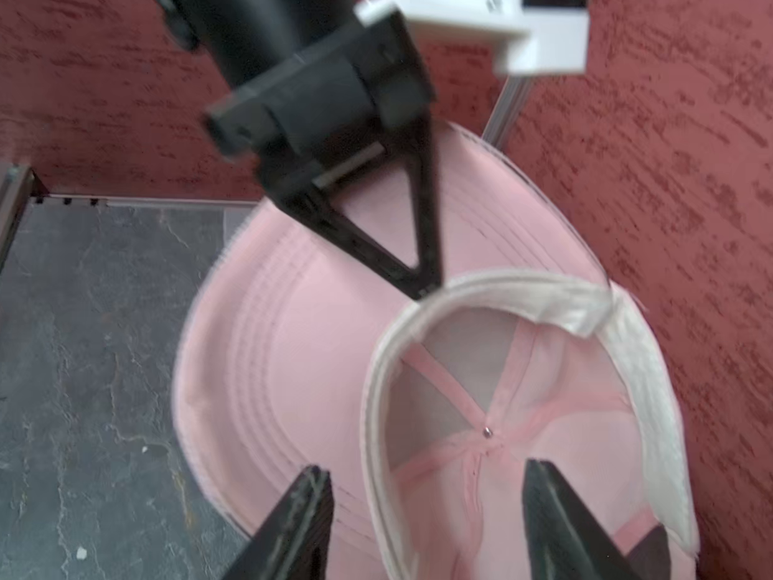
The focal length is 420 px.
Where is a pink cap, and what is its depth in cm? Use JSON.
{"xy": [502, 386], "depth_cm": 24.0}
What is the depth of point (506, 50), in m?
0.166
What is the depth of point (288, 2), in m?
0.131
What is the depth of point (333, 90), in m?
0.121
